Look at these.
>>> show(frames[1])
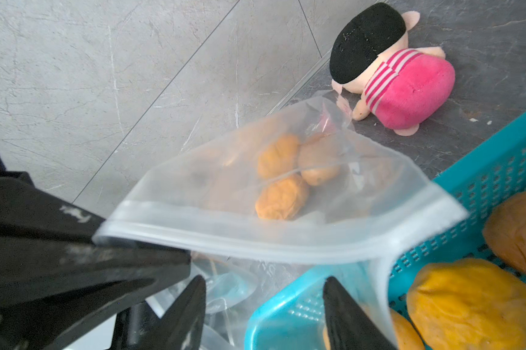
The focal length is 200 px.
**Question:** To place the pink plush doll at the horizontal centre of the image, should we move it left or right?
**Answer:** Left.

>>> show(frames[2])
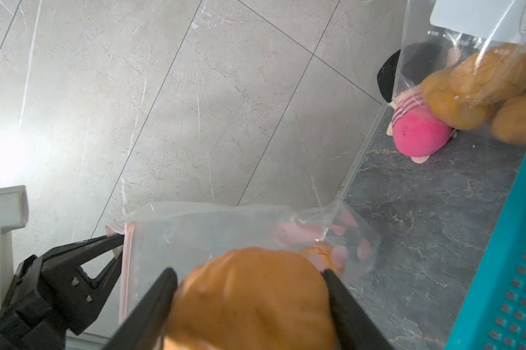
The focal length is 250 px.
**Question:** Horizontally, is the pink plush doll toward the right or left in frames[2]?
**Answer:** Right.

